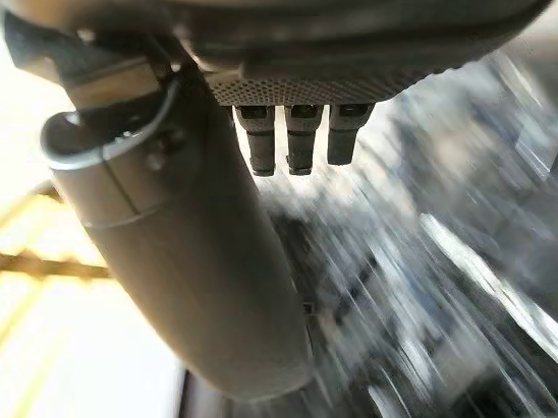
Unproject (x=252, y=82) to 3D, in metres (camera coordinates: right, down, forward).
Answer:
(-0.007, -0.030, 0.075)

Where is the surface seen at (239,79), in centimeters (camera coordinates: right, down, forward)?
(-0.9, -2.9, 6.9)

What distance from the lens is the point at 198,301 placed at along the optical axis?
0.068m

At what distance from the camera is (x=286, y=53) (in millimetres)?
58

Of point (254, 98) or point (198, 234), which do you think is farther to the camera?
point (254, 98)

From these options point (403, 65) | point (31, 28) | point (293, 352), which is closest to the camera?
point (31, 28)

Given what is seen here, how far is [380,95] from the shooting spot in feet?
0.274

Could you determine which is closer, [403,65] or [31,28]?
[31,28]

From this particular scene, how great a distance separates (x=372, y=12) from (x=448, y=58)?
0.93 inches

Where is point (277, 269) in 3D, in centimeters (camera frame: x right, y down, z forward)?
(-0.1, 1.6, 8.2)

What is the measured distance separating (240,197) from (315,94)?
0.036 meters

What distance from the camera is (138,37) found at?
4.8cm

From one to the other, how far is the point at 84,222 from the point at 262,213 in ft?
0.127

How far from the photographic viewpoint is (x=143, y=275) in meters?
0.064

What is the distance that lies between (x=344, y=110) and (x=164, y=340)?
0.098 m

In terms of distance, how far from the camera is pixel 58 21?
0.044 m

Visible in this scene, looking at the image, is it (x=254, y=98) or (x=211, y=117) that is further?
(x=254, y=98)

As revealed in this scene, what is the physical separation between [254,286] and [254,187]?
0.080ft

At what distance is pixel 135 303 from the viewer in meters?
0.073

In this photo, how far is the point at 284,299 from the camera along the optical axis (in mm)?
86

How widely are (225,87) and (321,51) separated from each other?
0.096 feet

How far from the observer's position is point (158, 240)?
61 mm

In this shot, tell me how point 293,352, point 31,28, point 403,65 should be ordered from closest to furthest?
point 31,28 < point 403,65 < point 293,352
